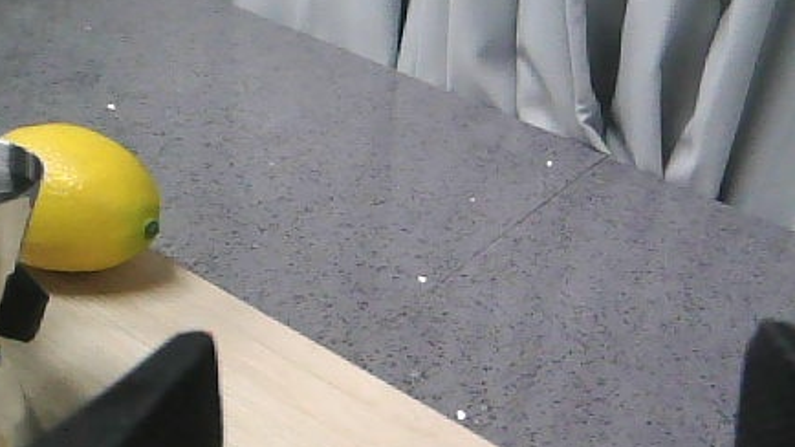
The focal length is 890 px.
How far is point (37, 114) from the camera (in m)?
0.59
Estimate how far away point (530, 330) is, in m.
0.47
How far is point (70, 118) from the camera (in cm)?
58.8
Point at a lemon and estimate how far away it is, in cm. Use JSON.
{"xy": [98, 206], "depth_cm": 38.6}
